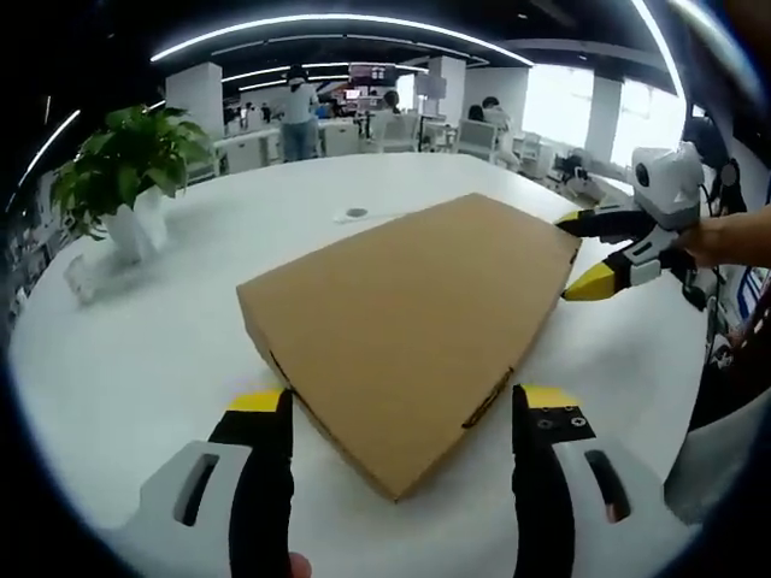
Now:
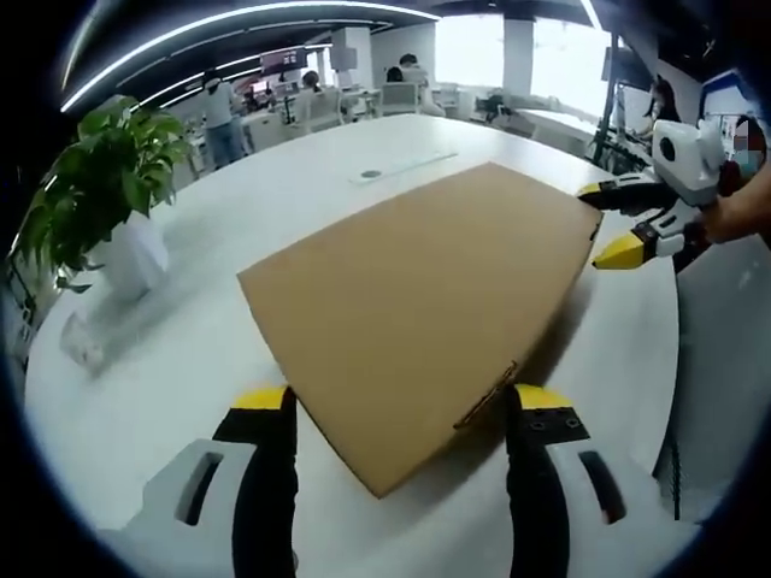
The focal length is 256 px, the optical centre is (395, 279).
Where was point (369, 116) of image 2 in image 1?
[446, 149]
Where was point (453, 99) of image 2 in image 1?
[534, 151]
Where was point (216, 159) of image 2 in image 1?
[286, 153]
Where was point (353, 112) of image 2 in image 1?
[435, 143]
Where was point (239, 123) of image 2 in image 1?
[316, 125]
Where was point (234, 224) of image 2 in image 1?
[219, 230]
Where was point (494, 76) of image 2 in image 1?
[577, 136]
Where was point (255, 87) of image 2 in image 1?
[349, 93]
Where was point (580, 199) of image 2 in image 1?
moved
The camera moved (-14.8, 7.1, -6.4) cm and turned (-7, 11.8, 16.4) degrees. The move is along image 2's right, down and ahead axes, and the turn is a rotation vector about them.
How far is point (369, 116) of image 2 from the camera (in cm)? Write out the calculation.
Same point in image 1: (446, 149)
Lens distortion: too large to triangulate
Estimated depth ~ 343.2 cm
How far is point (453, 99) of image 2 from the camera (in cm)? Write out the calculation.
Same point in image 1: (534, 151)
Lens distortion: too large to triangulate
Estimated depth ~ 375.8 cm
